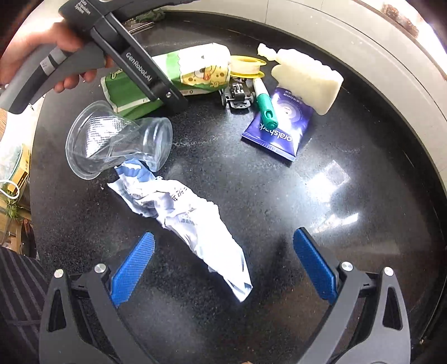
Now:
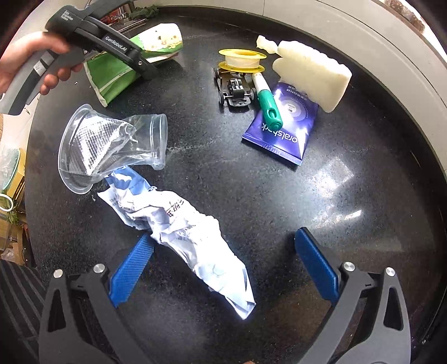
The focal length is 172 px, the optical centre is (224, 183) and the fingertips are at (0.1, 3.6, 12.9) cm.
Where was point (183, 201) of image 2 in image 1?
[186, 188]
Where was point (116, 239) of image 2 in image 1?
[122, 226]
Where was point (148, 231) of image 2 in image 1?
[153, 218]
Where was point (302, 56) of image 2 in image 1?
[299, 64]
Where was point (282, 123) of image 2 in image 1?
[278, 122]
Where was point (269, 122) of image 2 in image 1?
[266, 122]
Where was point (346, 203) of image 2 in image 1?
[338, 199]
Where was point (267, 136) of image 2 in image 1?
[264, 135]
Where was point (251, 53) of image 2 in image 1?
[252, 60]
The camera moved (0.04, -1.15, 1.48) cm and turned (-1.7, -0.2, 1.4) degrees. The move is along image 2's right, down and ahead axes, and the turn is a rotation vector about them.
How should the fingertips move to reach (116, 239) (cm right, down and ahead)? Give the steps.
Match in image 1: (122, 226)
Lens distortion: too large to triangulate
Depth ≈ 11.8 cm
Right of the camera ≈ -9.1 cm
Down from the camera ≈ 4.7 cm
Offset = (right, down, depth) − fingertips = (-9.1, 4.7, 11.8) − (0.1, 3.6, 12.9) = (-9.2, 1.1, -1.1) cm
Between the fingers? no
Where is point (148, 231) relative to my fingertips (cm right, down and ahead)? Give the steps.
Match in image 1: (153, 218)
Lens distortion: too large to triangulate
Depth ≈ 11.3 cm
Right of the camera ≈ -5.6 cm
Down from the camera ≈ 3.5 cm
Offset = (right, down, depth) − fingertips = (-5.6, 3.5, 11.3) − (0.1, 3.6, 12.9) = (-5.7, -0.1, -1.6) cm
Between the fingers? no
